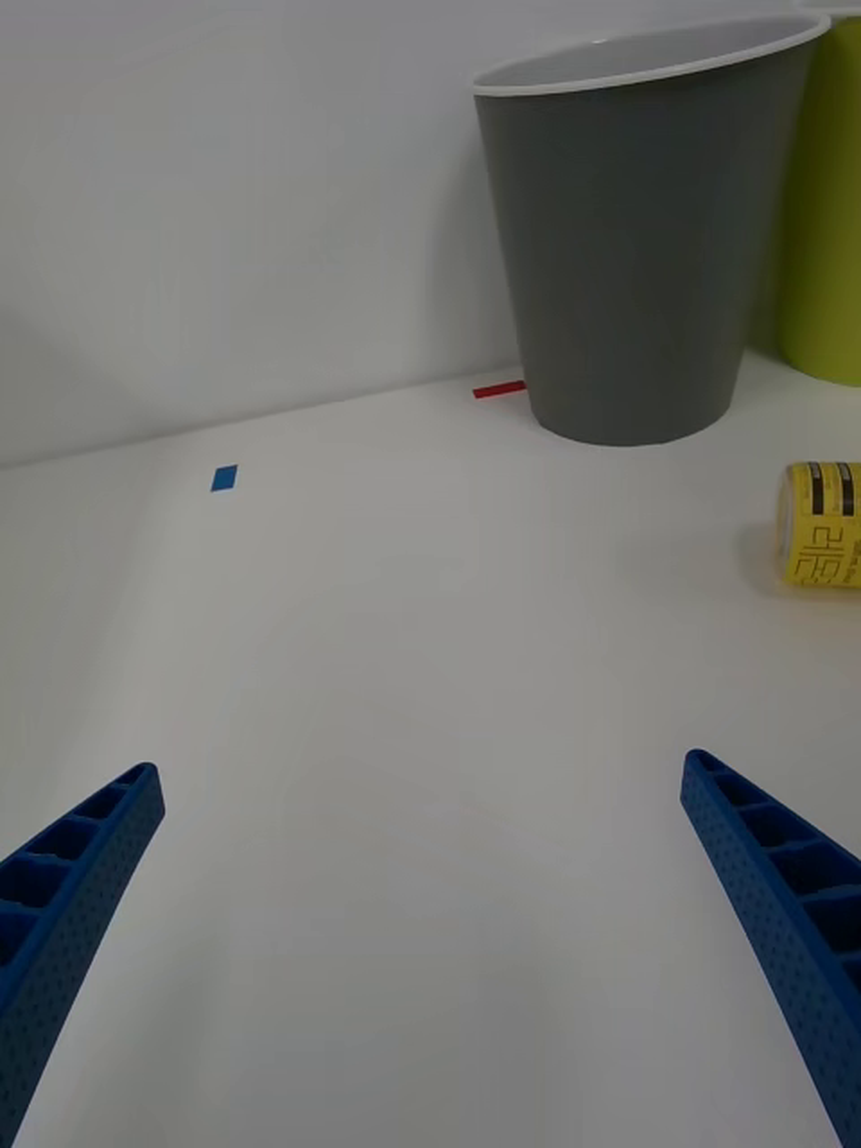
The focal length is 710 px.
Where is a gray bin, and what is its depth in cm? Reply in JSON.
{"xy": [630, 253], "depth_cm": 41.6}
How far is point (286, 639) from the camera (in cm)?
41.7
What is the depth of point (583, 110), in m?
0.365
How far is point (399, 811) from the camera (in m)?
0.311
